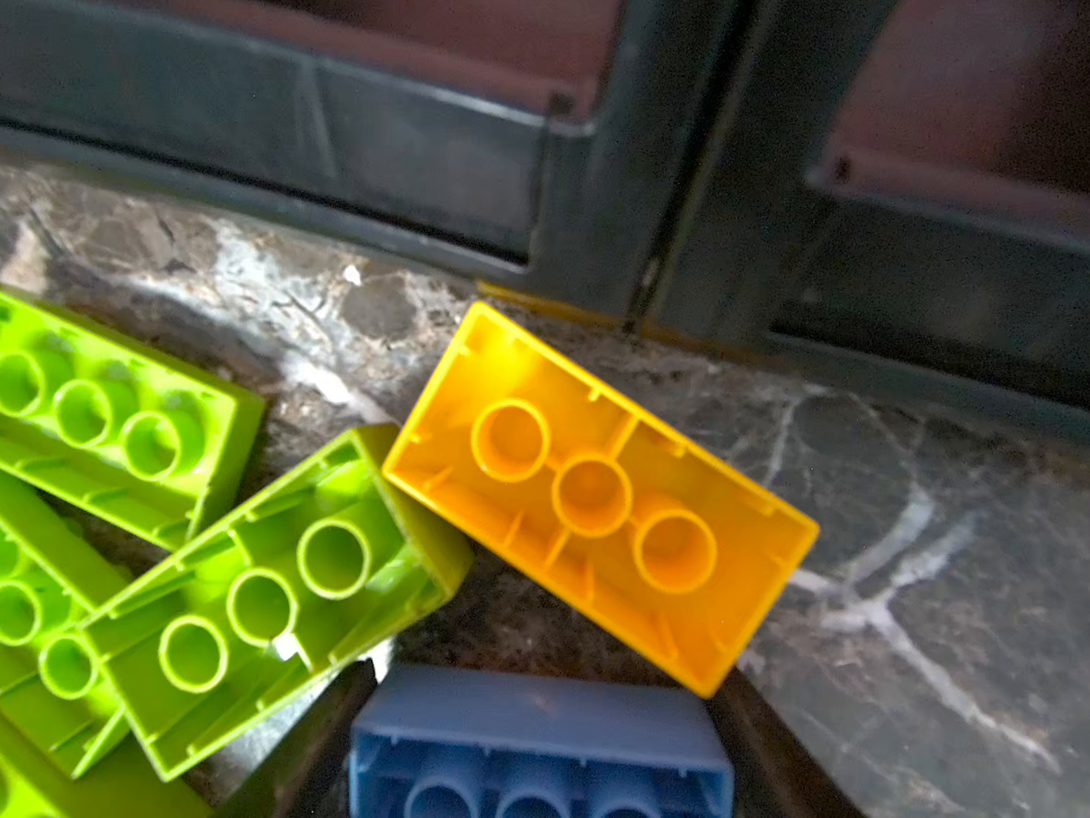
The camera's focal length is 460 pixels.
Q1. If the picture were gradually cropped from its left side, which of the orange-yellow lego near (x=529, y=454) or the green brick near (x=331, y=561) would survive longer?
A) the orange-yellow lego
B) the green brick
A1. A

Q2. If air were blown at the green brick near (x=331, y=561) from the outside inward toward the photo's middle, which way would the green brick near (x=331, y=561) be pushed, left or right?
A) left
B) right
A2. B

